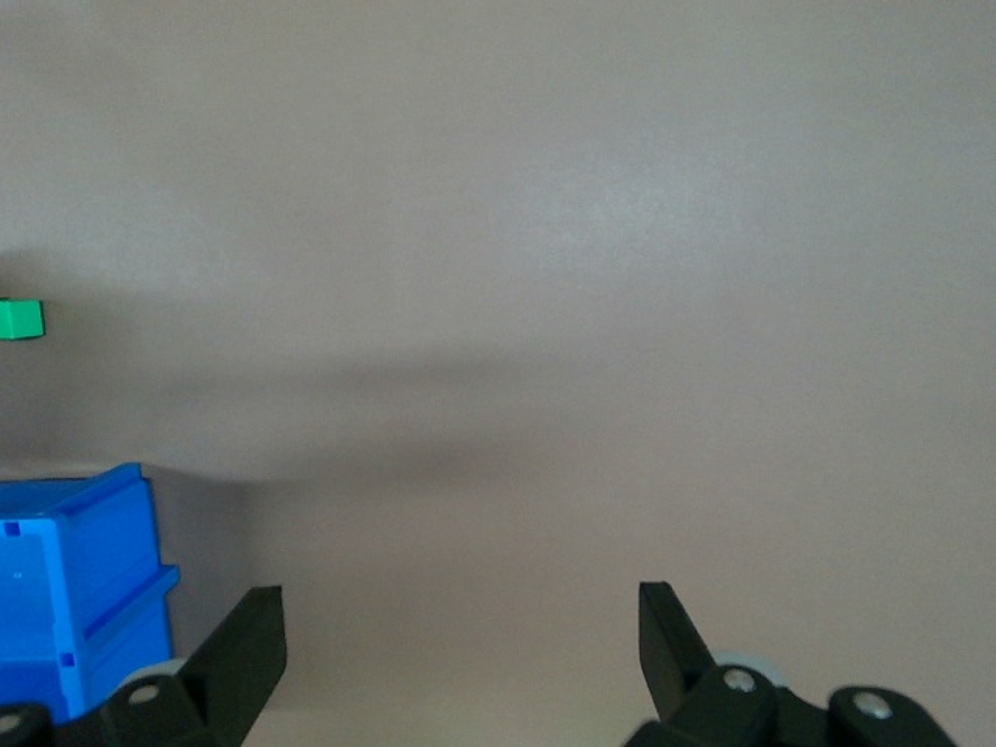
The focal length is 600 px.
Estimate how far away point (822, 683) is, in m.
0.626
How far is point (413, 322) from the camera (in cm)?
58.8
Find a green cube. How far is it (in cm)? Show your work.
Position in the image: (21, 318)
Edges: (23, 299), (23, 340)
Size in the image = 340 - 299 = 41 px
Actual size ≈ 4.0 cm
Distance = focal length * actual size / size in the image = 600 * 4.0 / 41 = 58.5 cm
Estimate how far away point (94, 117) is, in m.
0.571
